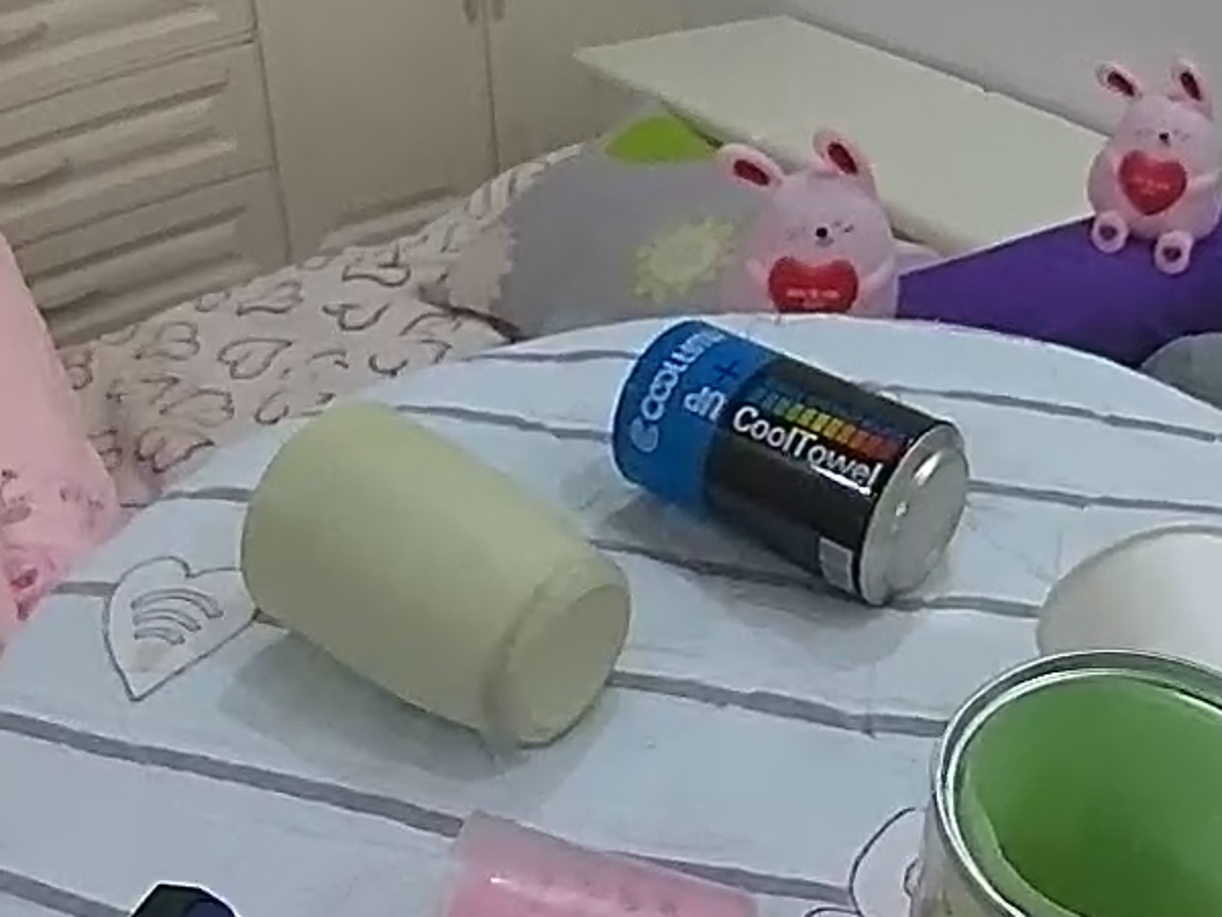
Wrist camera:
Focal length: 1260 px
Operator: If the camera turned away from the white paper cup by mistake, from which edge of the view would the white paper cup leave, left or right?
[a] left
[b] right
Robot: [b]
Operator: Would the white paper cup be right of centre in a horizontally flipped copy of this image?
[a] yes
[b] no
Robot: [b]
